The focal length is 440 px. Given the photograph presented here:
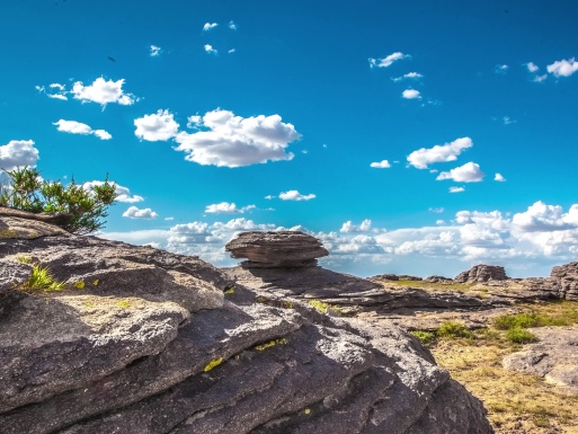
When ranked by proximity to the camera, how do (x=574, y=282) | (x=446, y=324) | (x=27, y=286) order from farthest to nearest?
1. (x=574, y=282)
2. (x=446, y=324)
3. (x=27, y=286)

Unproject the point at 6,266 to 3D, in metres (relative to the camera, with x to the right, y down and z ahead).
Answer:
(-4.43, 0.78, 6.96)

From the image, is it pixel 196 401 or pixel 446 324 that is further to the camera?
pixel 446 324

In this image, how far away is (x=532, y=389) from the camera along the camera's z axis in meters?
18.8

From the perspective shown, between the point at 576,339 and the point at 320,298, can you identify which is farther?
the point at 320,298

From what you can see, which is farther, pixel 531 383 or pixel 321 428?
pixel 531 383

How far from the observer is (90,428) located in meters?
6.06

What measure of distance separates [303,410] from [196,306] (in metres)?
2.98

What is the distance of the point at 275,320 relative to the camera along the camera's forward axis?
9320 millimetres

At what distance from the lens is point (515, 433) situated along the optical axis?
14.3 m

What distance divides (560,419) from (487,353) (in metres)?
10.9

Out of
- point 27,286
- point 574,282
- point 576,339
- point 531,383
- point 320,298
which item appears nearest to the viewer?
point 27,286

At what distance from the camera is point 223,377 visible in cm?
763

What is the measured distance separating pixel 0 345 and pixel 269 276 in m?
42.6

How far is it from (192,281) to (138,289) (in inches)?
52.3

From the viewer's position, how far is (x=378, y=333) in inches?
515

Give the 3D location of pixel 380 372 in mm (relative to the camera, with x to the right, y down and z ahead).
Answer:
(2059, 3506, 9806)

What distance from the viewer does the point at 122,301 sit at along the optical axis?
8.01 m

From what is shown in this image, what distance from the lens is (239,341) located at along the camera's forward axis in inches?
321

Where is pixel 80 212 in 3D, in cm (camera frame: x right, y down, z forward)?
(-1731, -35, 3677)

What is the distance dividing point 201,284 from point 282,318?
80.6 inches

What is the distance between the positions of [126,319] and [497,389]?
1747cm

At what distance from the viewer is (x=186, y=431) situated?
6.59 m
